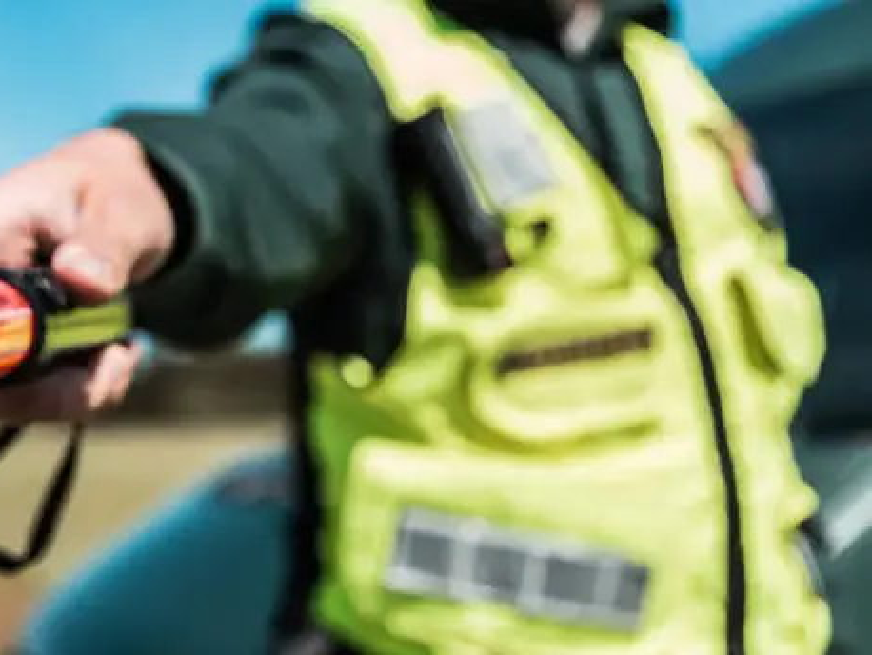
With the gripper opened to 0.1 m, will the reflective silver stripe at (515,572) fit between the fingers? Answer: yes
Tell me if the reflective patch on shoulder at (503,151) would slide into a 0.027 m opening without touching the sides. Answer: no
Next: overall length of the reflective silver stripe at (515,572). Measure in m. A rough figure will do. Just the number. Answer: 0.2
